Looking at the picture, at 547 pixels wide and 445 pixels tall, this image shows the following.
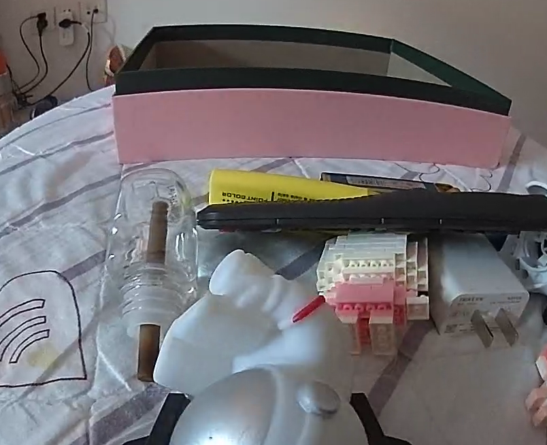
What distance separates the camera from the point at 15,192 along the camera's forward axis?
216mm

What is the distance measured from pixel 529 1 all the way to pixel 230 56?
5.397ft

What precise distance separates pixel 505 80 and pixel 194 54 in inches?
63.74

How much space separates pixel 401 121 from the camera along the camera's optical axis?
0.271m

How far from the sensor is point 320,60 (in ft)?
1.529

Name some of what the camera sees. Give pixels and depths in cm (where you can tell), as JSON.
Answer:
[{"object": "white plug charger", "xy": [477, 295], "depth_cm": 14.4}, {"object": "round bed", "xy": [14, 394], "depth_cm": 11.1}, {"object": "white-and-pink brick model", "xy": [375, 278], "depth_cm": 14.2}, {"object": "clear glass bottle", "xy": [154, 251]}, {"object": "long black remote", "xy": [382, 213], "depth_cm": 15.1}, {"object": "yellow highlighter", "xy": [273, 188], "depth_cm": 19.6}]

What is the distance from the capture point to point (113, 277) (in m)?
0.162

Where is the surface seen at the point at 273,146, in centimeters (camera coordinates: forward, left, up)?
(27.0, 0.0, 4.9)

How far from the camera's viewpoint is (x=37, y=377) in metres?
0.117

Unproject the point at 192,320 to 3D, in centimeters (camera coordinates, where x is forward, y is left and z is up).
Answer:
(9.2, 1.9, -2.2)

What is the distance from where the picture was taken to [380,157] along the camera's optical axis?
0.285m

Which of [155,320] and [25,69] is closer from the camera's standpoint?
[155,320]

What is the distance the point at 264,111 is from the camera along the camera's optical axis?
0.255m

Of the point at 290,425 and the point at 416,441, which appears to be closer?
the point at 290,425

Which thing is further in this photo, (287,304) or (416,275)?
(416,275)

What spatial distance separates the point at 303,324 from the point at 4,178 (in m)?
0.234

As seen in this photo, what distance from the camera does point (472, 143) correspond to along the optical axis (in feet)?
0.944

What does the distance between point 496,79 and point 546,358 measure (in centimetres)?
178.8
